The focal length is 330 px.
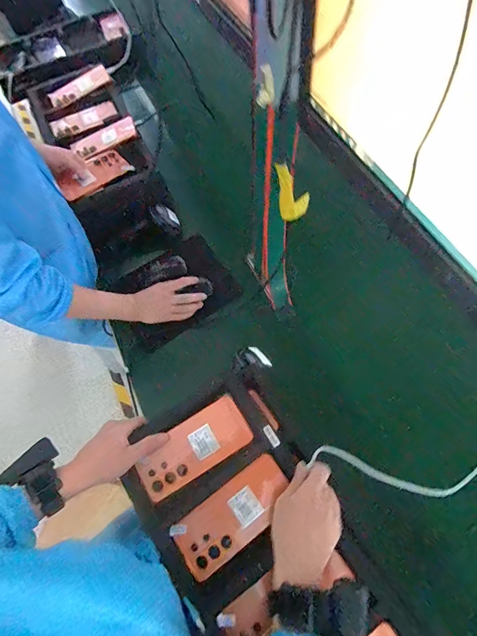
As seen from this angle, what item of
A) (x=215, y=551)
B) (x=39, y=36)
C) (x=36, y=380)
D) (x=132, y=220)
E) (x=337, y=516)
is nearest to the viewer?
(x=337, y=516)

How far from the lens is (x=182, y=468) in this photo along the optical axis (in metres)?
0.484

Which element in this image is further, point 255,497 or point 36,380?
point 36,380

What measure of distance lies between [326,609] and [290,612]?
0.037 metres

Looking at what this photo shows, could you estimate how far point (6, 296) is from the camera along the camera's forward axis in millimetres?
488

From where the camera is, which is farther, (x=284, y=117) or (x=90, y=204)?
(x=90, y=204)

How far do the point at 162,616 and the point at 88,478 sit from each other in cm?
18.4

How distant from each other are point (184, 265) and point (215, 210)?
0.151m

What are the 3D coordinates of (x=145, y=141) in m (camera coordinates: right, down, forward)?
(-0.219, -0.413, 0.779)

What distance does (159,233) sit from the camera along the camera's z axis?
79.2 centimetres

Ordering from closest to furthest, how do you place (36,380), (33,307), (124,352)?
(33,307)
(124,352)
(36,380)

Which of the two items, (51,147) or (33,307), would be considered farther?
(51,147)

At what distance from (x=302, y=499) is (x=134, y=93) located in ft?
4.138

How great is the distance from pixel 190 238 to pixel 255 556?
62.7cm

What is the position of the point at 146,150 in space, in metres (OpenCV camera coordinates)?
(-0.215, -0.390, 0.777)

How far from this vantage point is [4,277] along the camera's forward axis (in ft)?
1.543

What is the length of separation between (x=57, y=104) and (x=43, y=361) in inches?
40.48

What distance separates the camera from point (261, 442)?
0.491m

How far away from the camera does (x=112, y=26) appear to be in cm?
113.0

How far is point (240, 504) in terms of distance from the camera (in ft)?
1.532

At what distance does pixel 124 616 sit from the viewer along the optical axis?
295mm

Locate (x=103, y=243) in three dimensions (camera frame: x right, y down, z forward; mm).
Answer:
(-314, -172, 775)

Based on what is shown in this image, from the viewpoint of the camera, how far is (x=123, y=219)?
0.778 metres
